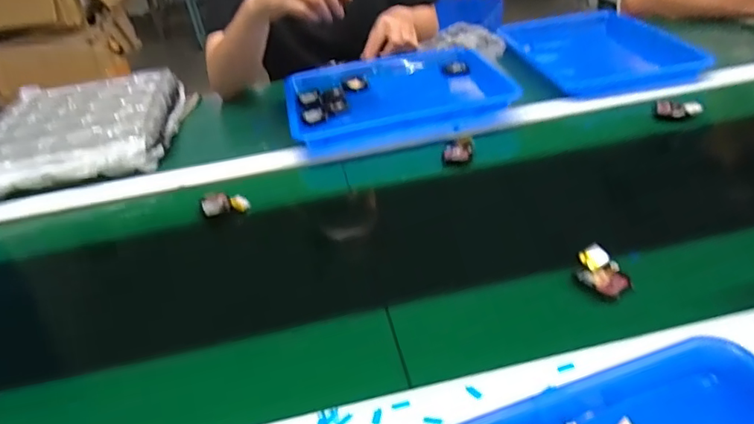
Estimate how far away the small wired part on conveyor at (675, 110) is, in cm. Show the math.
Edge pixels: (653, 108), (703, 110)
Actual span ≈ 6.9 cm
Apparent span = √((703 - 653)² + (110 - 108)²) = 50 px
Focal length ≈ 540 px
Depth = focal length · actual span / apparent span = 540 · 6.9 / 50 = 74.5 cm
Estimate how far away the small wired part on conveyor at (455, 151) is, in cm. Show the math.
Edge pixels: (442, 152), (473, 152)
Actual span ≈ 4.1 cm
Apparent span = 473 - 442 = 31 px
Depth = focal length · actual span / apparent span = 540 · 4.1 / 31 = 71.4 cm
